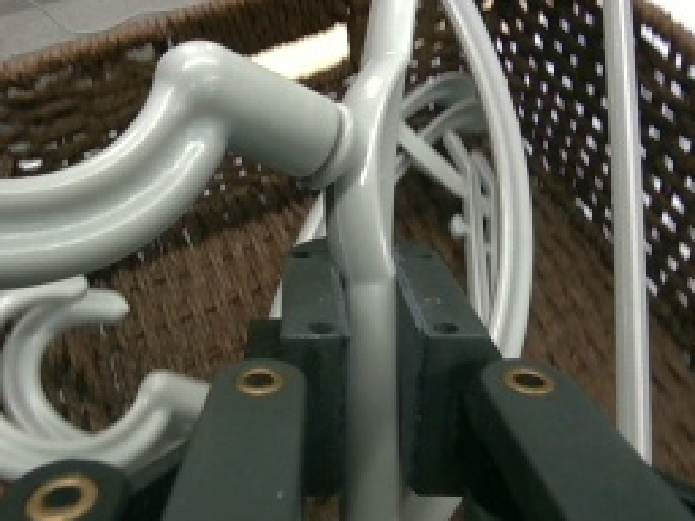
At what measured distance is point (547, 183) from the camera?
1.063 feet

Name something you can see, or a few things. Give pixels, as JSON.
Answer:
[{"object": "grey hanger", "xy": [373, 177]}]

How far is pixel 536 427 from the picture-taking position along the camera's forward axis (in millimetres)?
64

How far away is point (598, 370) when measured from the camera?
0.899 feet

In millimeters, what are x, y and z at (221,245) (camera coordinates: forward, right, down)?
(306, -67, -8)

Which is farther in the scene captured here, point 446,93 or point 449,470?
point 446,93

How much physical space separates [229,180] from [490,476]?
0.842 feet

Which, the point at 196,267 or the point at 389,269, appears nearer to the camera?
the point at 389,269

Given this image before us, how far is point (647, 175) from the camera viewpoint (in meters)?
0.260

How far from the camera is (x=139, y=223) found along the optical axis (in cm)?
7.1

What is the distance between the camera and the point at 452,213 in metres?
0.313

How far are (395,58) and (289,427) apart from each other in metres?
0.067

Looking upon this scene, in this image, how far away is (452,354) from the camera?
0.080 metres

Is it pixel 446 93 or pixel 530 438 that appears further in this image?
pixel 446 93

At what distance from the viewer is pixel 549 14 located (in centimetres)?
27.4

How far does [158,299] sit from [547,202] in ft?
0.692

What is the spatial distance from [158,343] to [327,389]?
0.216 metres

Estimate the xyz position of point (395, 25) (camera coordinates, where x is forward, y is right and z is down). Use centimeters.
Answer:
(10.7, 0.9, -4.3)
